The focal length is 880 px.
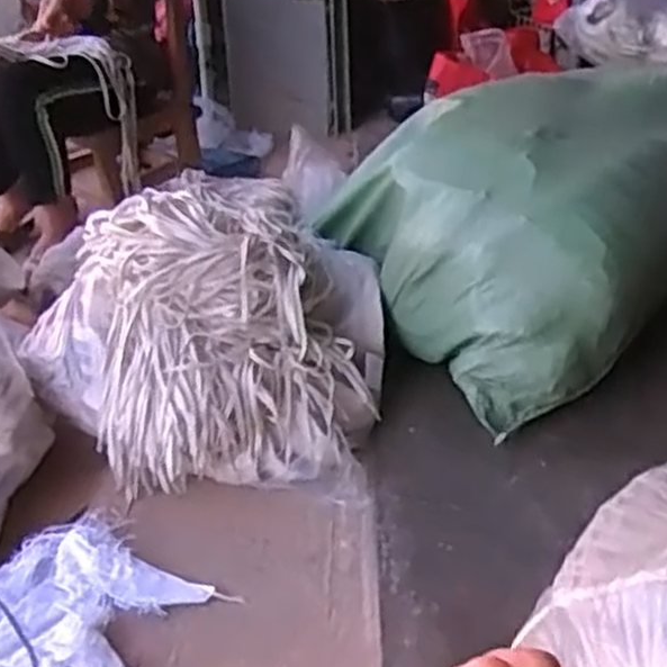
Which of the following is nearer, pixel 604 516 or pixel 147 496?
pixel 604 516

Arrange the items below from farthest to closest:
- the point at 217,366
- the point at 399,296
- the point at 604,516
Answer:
the point at 399,296 → the point at 217,366 → the point at 604,516

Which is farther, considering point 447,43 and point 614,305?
point 447,43

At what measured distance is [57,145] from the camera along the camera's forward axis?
6.137 feet

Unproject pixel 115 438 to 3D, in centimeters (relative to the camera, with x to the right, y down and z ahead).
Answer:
(-30.9, 14.8, 125.2)

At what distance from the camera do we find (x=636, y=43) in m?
2.110

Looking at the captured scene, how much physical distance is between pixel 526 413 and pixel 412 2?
5.766 feet

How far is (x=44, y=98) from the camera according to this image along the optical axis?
1815 millimetres

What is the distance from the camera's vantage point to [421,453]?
4.344 feet

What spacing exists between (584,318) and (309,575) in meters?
0.530

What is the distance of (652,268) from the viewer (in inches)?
52.59

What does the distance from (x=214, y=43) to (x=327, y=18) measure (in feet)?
1.130

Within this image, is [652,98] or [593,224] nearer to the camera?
[593,224]

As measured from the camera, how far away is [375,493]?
4.107 ft

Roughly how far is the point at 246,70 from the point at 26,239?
822 millimetres

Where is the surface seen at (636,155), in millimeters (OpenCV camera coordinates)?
(458, -269, 1328)

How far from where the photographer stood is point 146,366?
4.127ft

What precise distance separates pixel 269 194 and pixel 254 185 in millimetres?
43

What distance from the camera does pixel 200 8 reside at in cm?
246.8

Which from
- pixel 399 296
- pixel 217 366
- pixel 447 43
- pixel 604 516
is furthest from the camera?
pixel 447 43

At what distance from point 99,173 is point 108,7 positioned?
51.3 centimetres

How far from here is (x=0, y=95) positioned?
1.783 m

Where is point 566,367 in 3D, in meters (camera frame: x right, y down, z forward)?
(0.341, 0.049, 1.292)
